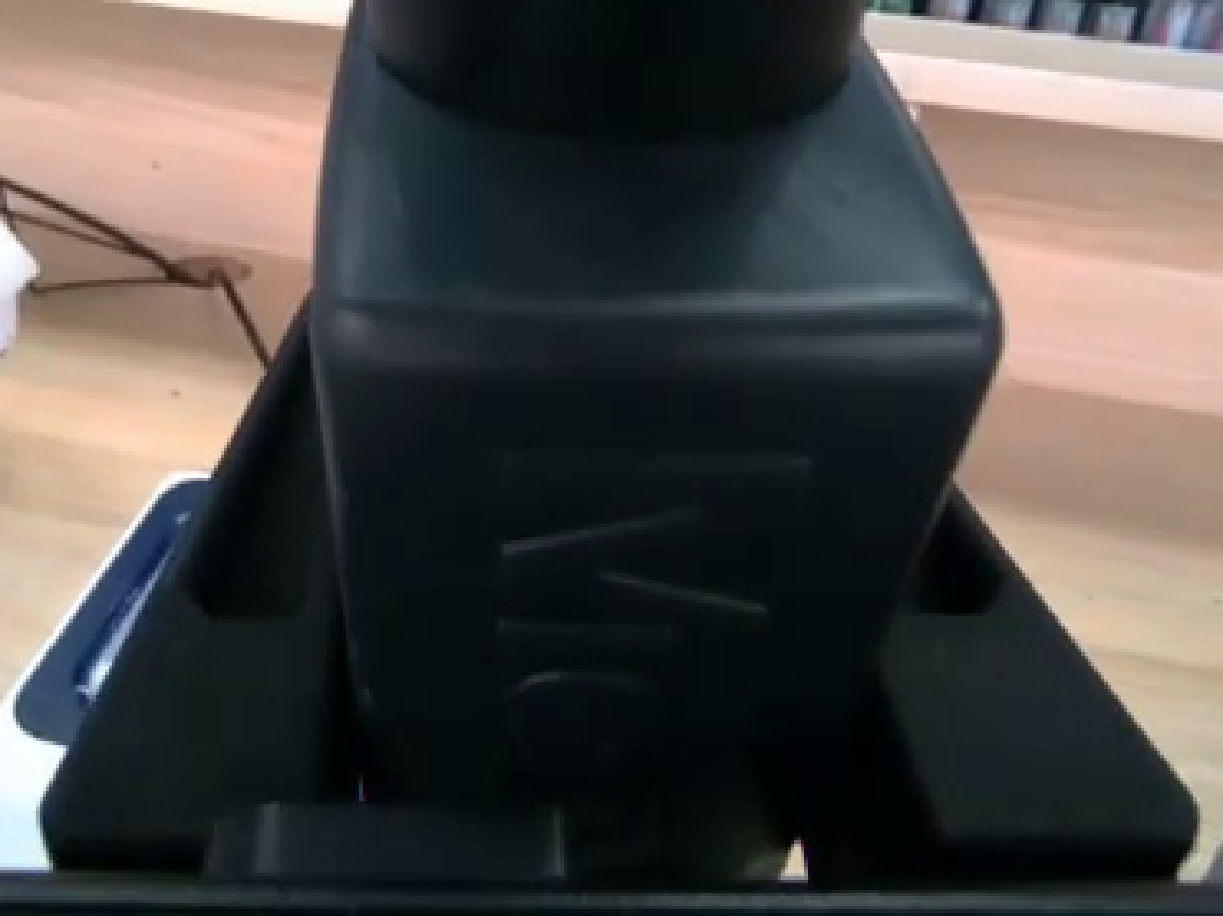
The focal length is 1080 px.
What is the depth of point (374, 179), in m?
0.06
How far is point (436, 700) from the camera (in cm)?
7.1
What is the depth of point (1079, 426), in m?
0.51
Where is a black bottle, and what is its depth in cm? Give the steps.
Position in the image: (654, 317)
Opposite edges: (314, 275), (984, 275)
Apparent size = 984 - 314 = 670 px
Actual size ≈ 3.6 cm
Depth = focal length * actual size / apparent size = 1080 * 3.6 / 670 = 5.8 cm
